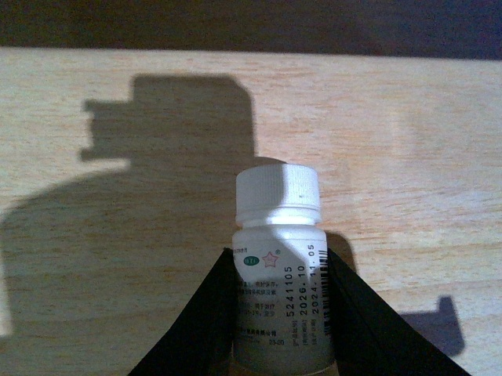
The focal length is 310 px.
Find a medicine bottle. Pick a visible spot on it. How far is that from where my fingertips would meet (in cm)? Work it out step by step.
Where the fingertips would meet: at (275, 261), depth: about 10.0 cm
Medicine bottle: at (278, 236), depth: about 8.5 cm
Forward = object depth - fingertip depth = 8.5 - 10.0 = -1.5 cm
Right of the fingertips: about 0.0 cm
Down from the fingertips: about -1.0 cm
Distance = sqrt(forward^2 + right^2 + down^2) = sqrt((-1.5)^2 + 0.0^2 + (-1.0)^2) = 1.8 cm
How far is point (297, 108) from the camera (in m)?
0.13
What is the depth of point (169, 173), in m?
0.12
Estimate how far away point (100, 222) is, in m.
0.11
